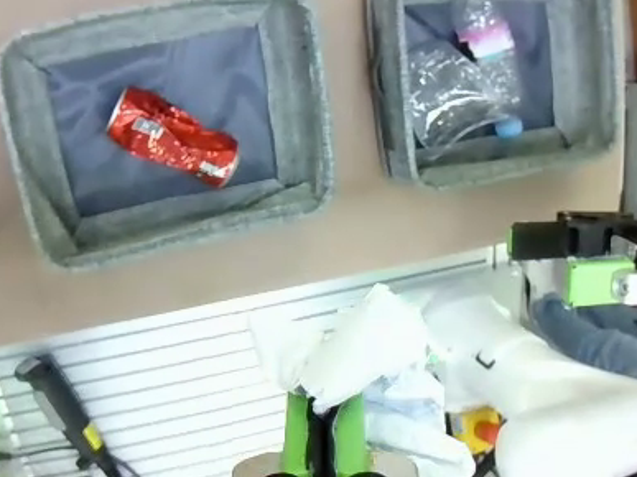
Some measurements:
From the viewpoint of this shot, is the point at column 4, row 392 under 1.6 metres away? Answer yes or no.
Yes
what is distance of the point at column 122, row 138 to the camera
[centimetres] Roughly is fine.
53 centimetres
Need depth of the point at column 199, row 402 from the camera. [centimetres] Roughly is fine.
83 centimetres
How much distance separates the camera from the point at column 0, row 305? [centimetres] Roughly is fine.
57 centimetres
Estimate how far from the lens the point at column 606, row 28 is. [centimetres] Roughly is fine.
62 centimetres
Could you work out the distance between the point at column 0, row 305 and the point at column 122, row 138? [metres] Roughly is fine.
0.23 metres
